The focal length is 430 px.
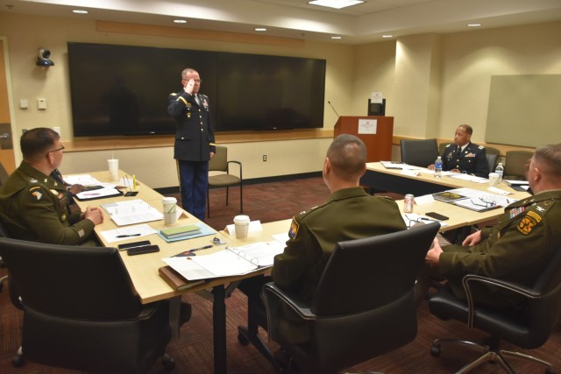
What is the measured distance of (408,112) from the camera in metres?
6.56

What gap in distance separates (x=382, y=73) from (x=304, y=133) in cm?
164

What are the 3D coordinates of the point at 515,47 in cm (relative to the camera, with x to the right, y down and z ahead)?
(302, -179, 552)

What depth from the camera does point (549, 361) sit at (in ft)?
7.64

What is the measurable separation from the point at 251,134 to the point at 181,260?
16.7ft

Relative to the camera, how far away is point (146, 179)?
590cm

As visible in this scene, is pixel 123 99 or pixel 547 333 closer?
pixel 547 333

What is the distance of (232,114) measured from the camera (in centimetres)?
643

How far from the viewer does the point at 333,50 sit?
7.38 m

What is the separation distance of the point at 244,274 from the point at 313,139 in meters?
5.74

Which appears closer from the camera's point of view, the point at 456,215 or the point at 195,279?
the point at 195,279

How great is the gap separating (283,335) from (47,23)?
5.04m

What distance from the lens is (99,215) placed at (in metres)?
2.40

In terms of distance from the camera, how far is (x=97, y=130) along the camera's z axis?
5508 millimetres

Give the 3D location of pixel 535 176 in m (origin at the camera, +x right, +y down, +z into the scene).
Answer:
(1.14, -0.05, 1.93)

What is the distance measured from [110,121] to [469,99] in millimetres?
4907

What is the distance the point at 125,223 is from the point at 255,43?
476 cm

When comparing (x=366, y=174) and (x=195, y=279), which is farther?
(x=366, y=174)

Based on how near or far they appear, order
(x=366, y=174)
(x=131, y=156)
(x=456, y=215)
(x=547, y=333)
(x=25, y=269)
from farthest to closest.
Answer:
(x=131, y=156)
(x=366, y=174)
(x=456, y=215)
(x=547, y=333)
(x=25, y=269)

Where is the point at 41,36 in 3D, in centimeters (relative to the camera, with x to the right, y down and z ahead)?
(-282, -178, 508)

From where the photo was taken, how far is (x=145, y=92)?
566cm

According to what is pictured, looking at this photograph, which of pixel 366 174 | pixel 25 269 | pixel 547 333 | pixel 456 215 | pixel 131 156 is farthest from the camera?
pixel 131 156

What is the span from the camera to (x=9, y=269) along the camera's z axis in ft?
4.92
